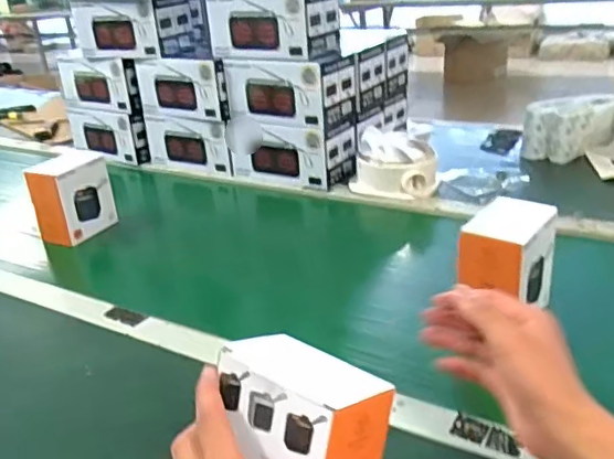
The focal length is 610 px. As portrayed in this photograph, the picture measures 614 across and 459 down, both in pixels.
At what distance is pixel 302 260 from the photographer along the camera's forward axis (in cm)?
107.6

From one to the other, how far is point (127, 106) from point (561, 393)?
3.074ft

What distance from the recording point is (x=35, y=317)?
2.257 feet

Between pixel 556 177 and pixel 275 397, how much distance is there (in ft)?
2.56

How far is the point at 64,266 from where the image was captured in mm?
884

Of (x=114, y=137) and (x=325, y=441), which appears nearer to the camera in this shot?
(x=325, y=441)

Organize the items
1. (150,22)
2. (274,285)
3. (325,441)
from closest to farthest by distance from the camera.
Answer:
(325,441), (150,22), (274,285)

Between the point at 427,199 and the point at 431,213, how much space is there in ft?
0.14

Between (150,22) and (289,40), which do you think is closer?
(289,40)

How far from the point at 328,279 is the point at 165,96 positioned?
1.406 feet

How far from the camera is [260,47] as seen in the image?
952 mm

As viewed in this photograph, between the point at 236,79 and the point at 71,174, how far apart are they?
0.30 meters

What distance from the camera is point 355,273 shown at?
104.7 centimetres

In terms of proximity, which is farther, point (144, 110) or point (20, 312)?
point (144, 110)

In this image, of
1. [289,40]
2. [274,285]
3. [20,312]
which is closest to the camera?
[20,312]

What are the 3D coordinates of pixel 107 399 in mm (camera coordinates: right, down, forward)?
(-184, 157, 565)

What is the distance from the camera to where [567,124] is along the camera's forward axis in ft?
3.22

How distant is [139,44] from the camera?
1043 millimetres

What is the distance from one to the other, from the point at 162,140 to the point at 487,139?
597mm

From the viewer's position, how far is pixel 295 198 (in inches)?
39.56

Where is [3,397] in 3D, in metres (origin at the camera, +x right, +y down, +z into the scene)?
(-0.282, 0.157, 0.570)

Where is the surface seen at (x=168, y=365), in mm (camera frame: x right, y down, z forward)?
(-135, 133, 598)

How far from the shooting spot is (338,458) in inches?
13.76
